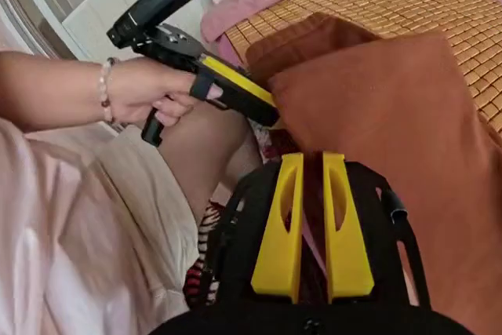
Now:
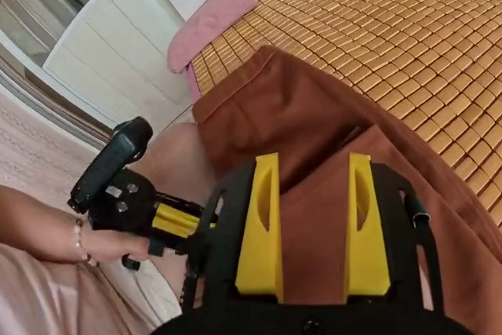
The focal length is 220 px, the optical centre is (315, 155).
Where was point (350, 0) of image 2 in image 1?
[377, 0]
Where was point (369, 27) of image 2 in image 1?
[396, 20]
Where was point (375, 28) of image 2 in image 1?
[400, 21]
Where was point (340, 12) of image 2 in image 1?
[370, 7]
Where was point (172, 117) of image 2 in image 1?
hidden
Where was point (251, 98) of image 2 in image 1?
[305, 47]
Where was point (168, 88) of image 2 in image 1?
hidden
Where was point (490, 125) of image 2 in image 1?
[495, 95]
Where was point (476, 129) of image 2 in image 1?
[484, 95]
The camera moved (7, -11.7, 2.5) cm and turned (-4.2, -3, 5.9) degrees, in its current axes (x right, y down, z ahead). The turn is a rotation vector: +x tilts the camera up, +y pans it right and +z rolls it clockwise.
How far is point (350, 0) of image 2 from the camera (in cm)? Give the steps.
In image 1: (377, 0)
Lens distortion: too large to triangulate
Depth by eye ~ 44.7 cm
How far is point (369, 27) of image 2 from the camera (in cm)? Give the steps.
In image 1: (396, 20)
Lens distortion: too large to triangulate
Depth by eye ~ 38.3 cm
